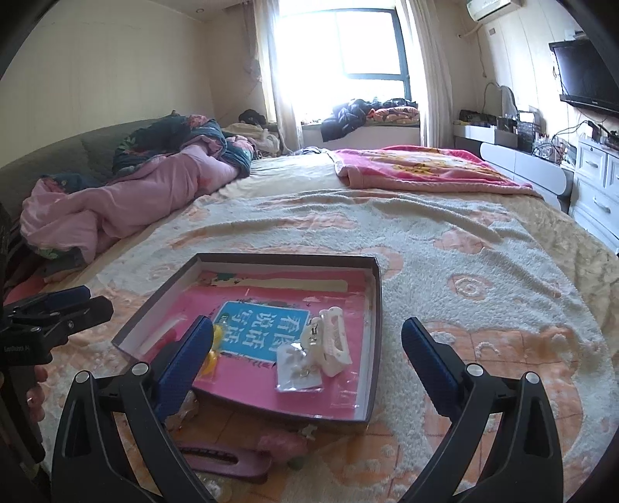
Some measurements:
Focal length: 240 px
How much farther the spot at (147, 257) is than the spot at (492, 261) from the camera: 19.5 cm.
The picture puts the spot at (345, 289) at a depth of 32.4 cm.
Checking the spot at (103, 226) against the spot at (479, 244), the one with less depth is the spot at (479, 244).
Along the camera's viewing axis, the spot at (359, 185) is 67.7 cm out.
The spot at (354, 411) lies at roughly 17.2 cm from the camera.
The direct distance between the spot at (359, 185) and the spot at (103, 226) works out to 87.2 cm.
